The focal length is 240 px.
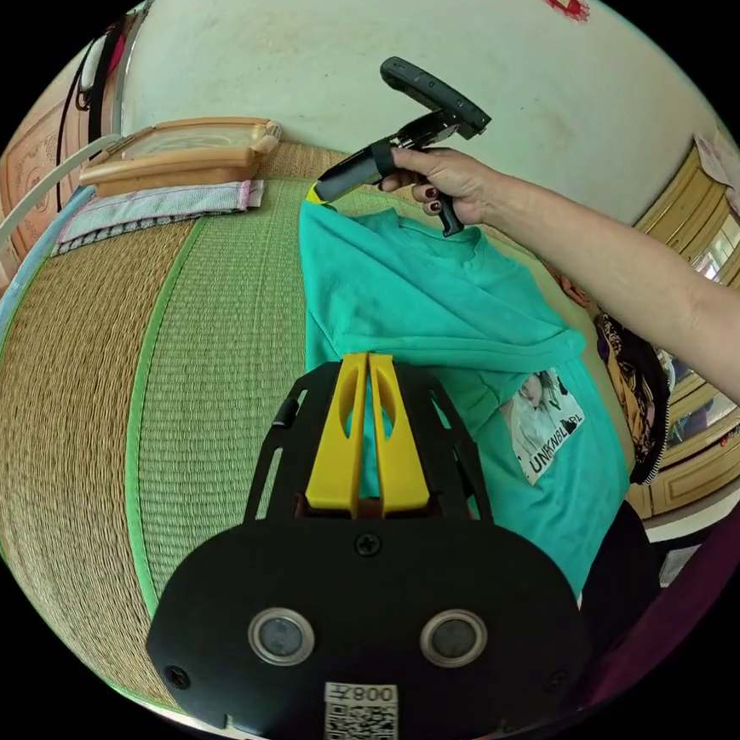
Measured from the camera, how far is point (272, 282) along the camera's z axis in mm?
235

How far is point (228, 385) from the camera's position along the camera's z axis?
174 millimetres

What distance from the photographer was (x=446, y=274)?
356 mm

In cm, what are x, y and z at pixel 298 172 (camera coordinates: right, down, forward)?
(-14.7, -40.5, 37.7)

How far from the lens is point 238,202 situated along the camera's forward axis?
0.248 metres

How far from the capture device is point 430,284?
326 millimetres

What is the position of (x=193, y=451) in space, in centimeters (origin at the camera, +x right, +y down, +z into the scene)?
(-12.9, 6.1, 14.2)

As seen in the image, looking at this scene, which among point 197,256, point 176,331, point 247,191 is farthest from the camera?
point 247,191

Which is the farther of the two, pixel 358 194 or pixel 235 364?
pixel 358 194

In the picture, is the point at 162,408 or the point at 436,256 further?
the point at 436,256

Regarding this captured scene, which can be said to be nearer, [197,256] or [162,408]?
[162,408]

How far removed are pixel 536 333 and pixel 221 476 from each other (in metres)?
0.497

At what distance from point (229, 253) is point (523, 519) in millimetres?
450

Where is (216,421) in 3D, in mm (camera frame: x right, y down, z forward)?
(-117, 40, 159)

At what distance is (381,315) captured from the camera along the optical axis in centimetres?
24.5

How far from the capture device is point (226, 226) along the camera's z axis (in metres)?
0.251

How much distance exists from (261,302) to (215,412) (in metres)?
0.117

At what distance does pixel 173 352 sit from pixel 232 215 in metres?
0.228

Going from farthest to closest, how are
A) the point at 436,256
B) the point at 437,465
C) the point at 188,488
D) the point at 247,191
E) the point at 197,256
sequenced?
the point at 436,256, the point at 247,191, the point at 197,256, the point at 188,488, the point at 437,465

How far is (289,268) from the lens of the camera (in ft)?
0.828

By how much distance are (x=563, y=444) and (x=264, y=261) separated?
1.604ft

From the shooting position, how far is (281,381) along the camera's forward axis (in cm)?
19.3

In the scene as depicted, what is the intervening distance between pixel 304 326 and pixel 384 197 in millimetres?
393
